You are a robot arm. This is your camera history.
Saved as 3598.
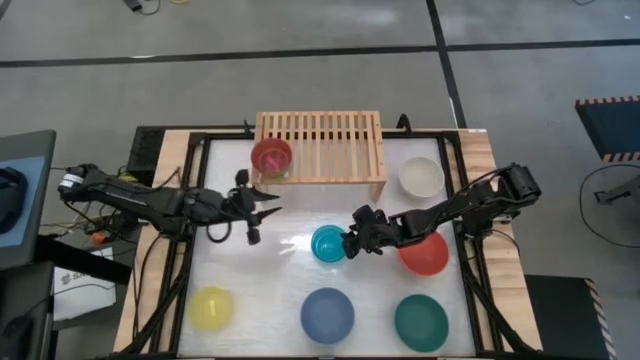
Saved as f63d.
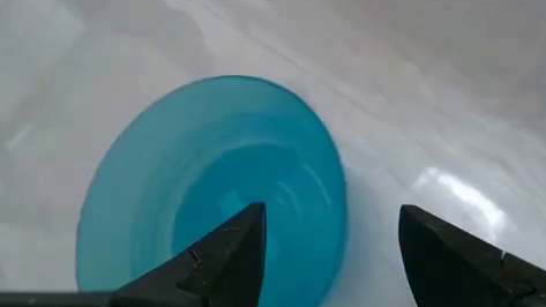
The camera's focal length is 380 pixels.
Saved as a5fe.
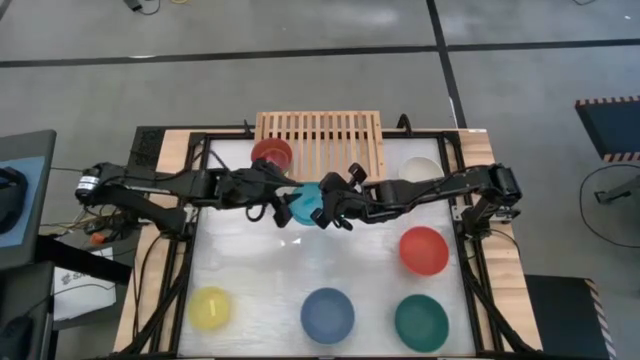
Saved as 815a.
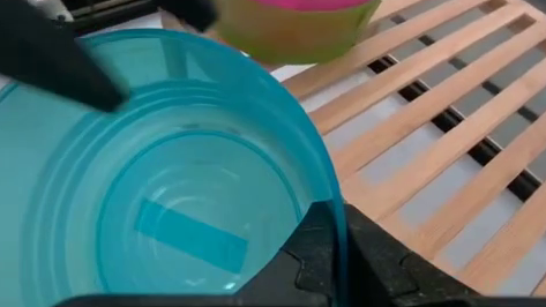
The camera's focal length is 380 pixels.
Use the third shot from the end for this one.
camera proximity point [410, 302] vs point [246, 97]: Point [410, 302].
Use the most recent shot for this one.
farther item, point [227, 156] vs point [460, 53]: Point [460, 53].
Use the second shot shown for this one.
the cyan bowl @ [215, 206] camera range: 7.5 in.
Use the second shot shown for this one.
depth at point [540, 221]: 5.5 in.
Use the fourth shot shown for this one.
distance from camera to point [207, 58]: 5.1 in.
